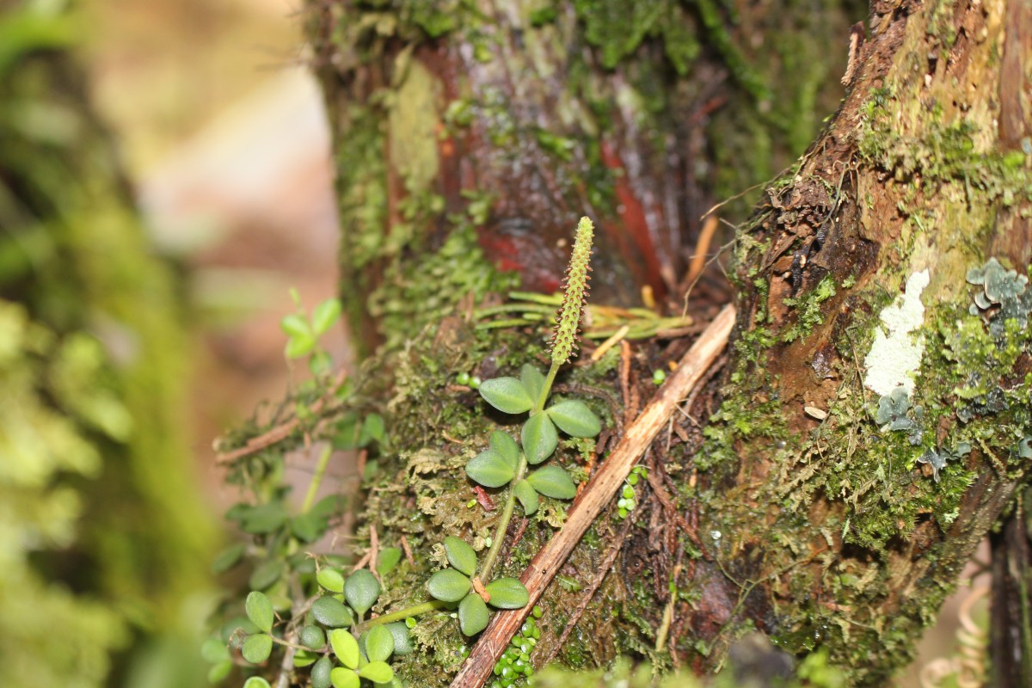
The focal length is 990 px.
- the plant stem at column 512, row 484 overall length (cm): 5
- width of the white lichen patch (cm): 1
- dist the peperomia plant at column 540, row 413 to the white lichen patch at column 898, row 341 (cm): 7
